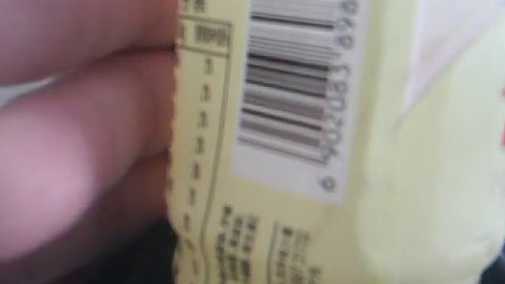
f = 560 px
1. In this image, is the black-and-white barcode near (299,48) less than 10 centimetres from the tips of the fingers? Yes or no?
yes
